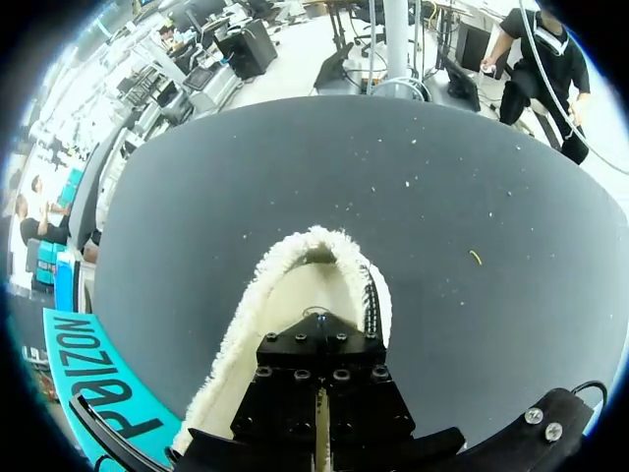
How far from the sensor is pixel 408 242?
12.9 cm

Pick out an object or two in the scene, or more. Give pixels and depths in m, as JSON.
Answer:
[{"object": "cream collar", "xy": [257, 289], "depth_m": 0.092}]

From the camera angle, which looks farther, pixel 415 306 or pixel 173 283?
pixel 173 283

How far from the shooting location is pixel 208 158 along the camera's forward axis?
19.4 centimetres

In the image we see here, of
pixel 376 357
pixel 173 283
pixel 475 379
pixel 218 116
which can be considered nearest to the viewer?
pixel 376 357

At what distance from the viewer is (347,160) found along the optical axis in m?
0.15

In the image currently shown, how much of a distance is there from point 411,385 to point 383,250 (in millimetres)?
97

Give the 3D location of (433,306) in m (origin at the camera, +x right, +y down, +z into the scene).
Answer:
(0.073, 0.041, 0.116)

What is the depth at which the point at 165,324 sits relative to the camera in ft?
0.52

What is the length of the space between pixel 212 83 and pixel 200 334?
1835mm

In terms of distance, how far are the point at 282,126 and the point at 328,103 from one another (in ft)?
0.17

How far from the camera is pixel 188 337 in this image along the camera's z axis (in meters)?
0.15

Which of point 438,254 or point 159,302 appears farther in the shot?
point 159,302

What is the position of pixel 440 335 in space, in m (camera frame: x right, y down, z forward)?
(0.078, 0.061, 0.110)

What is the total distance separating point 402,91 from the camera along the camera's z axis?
2.315ft

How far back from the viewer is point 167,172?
214mm

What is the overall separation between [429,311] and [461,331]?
0.099ft

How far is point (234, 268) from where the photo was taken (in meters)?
0.15
